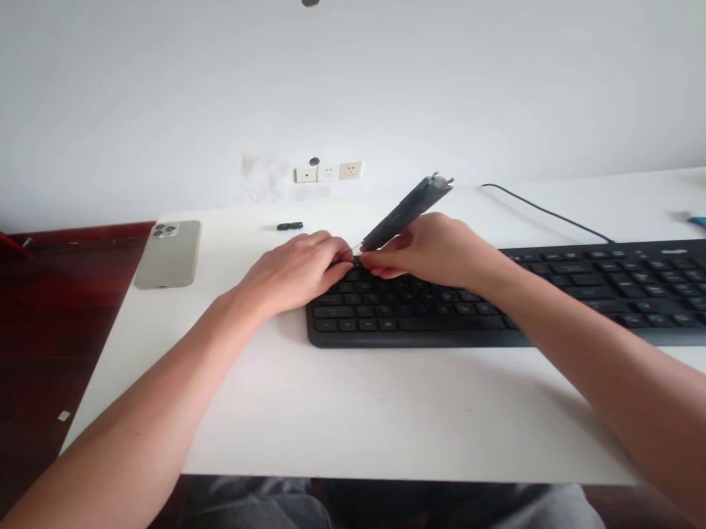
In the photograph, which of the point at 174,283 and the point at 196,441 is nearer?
the point at 196,441

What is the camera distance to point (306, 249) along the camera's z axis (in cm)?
30.4

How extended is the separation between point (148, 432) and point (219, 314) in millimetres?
125

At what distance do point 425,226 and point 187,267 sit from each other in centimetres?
28.9

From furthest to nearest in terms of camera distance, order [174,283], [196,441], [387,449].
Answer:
[174,283] > [387,449] > [196,441]

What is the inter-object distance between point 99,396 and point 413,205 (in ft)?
1.250

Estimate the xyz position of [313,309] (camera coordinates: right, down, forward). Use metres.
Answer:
(-0.041, 0.062, 0.320)

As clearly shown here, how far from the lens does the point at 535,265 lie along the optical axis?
1.278 feet

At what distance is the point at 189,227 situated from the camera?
1.384ft

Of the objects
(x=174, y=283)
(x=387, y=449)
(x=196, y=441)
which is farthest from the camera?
(x=174, y=283)

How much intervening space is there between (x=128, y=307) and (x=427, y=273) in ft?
1.103

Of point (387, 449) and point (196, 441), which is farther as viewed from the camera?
point (387, 449)

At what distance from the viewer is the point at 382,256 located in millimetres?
318

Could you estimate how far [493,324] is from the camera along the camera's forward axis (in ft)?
1.097

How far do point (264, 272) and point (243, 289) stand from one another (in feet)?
0.099

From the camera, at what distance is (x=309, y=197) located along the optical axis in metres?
1.337

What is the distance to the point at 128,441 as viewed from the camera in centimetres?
16.7

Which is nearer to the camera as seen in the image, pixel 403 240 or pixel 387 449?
pixel 387 449

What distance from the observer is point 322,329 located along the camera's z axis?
30.6 centimetres

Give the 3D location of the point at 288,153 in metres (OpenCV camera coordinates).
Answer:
(-0.255, -0.582, 1.220)

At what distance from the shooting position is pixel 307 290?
29.3 cm

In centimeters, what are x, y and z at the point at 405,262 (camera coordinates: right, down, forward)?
(4.4, -0.1, 30.0)

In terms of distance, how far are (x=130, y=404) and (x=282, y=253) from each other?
21.9cm
